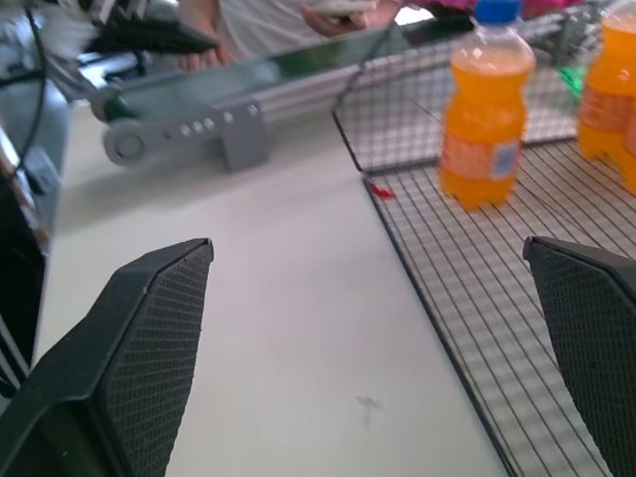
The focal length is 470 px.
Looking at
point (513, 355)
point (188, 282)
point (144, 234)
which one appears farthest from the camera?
point (144, 234)

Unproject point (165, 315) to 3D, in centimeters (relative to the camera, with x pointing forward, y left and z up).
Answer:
(7.6, 2.4, -1.2)

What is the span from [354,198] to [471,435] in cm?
22.1

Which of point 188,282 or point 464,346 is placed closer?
point 188,282

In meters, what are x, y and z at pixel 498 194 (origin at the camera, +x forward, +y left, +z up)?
(0.365, -0.144, 0.035)

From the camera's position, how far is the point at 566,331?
8.4 cm

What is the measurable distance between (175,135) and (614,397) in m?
0.397

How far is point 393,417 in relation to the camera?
0.254m

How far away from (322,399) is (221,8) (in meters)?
0.804

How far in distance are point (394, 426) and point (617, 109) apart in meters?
0.321

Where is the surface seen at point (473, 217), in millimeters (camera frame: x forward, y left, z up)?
(373, -127, 17)

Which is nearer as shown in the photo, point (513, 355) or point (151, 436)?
point (151, 436)

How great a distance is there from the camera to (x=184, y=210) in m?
0.420

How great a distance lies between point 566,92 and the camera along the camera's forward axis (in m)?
0.523

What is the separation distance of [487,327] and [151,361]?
26.1 cm

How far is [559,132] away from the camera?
46.0 cm

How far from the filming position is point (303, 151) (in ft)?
1.568

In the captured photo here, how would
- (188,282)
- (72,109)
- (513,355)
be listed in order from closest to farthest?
(188,282), (513,355), (72,109)

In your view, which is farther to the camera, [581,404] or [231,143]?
[231,143]

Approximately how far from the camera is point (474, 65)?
0.313m

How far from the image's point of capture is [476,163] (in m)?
0.347

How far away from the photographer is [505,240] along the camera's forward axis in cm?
35.0

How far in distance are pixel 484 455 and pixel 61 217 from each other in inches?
15.63
